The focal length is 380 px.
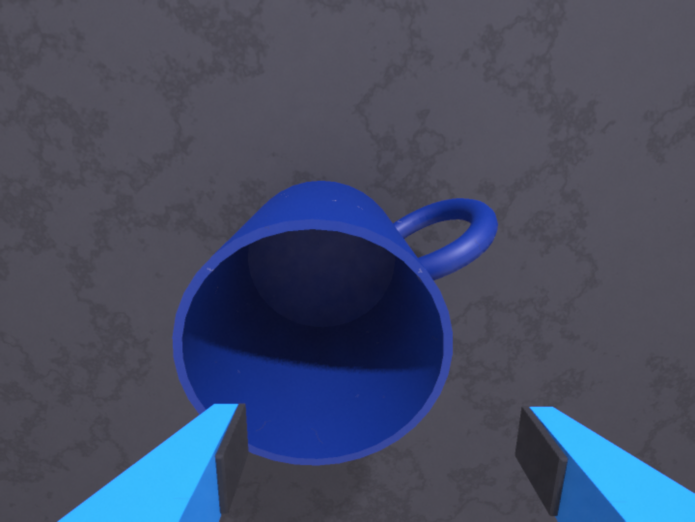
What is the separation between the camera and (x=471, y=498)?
0.947 ft

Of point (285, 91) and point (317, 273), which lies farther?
point (317, 273)

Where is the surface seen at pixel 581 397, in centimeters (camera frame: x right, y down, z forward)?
(16.4, 9.6, 26.4)

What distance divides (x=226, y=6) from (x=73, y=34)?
7.6 cm

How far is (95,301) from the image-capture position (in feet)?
0.744

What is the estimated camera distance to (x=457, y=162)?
0.690 ft

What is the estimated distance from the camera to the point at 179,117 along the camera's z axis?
0.647 ft

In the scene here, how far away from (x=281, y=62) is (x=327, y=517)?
0.313 m

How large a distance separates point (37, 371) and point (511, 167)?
0.316 metres

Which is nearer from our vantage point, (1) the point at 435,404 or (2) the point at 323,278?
(2) the point at 323,278

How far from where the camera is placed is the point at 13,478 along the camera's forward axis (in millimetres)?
265

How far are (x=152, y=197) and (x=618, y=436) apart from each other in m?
0.354

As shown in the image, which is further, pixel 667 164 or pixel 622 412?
pixel 622 412

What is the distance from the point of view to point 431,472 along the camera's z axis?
0.279 m

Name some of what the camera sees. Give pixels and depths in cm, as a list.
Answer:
- mug [324,322]: 23.3 cm

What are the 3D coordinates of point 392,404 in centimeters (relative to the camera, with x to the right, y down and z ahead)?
(1.8, 5.7, 14.9)

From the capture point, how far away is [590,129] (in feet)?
0.681

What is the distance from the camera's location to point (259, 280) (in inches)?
8.77
